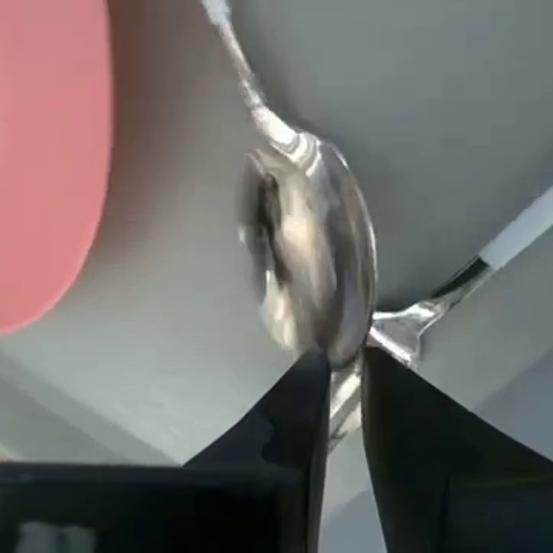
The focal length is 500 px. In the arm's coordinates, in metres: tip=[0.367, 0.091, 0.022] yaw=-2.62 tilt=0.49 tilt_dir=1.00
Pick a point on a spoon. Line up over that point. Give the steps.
Spoon: pixel (307, 246)
Spot straight below the gripper: (369, 325)
Offset right in the picture ≈ -0.015 m
Offset up in the picture ≈ 0.020 m
Picture right, in the arm's axes = (cos(yaw), sin(yaw)) = (cos(-2.62), sin(-2.62)) = (-0.867, -0.498)
Picture up, in the arm's axes = (-sin(yaw), cos(yaw)) = (0.498, -0.867)
Move = offset right × picture right + offset up × picture up = -0.015 × (-0.867, -0.498) + 0.020 × (0.498, -0.867) = (0.023, -0.010) m
Target = tip + move = (0.367, 0.091) + (0.023, -0.010) = (0.390, 0.081) m
Length of the move = √(0.023² + (-0.010)²) = 0.025 m
Already lined up (within 0.02 m)? 0.025 ≥ 0.02, so no
